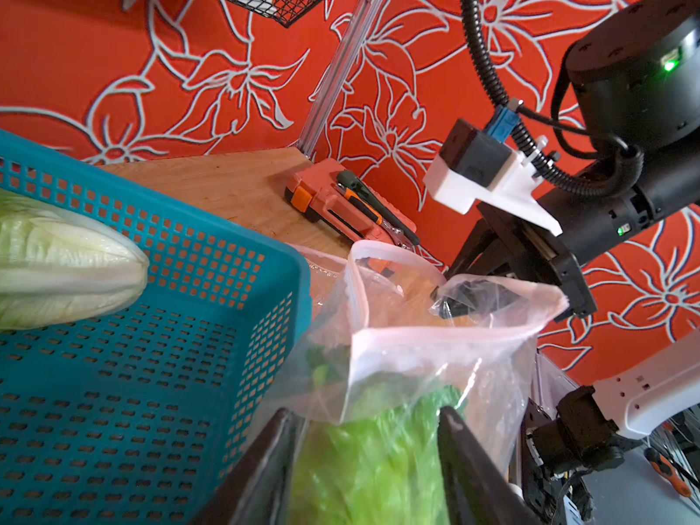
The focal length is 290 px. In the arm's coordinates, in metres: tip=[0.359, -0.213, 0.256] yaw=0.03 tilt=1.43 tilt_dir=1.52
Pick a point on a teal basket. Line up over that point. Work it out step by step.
Teal basket: pixel (121, 386)
Spot straight below the gripper: below the picture
Gap right in the picture ≈ -0.117 m
Gap up in the picture ≈ 0.097 m
Picture right, in the arm's axes = (cos(yaw), sin(yaw)) = (cos(0.03), sin(0.03)) = (1.000, 0.030)
Picture up, in the arm's axes = (-sin(yaw), cos(yaw)) = (-0.030, 1.000)
Move = gap right × picture right + gap up × picture up = -0.117 × (1.000, 0.030) + 0.097 × (-0.030, 1.000) = (-0.120, 0.093) m
Target = tip + move = (0.359, -0.213) + (-0.120, 0.093) = (0.239, -0.120) m
Length of the move = √((-0.120)² + 0.093²) = 0.152 m
Lined up already (within 0.02 m)? 0.152 ≥ 0.02, so no
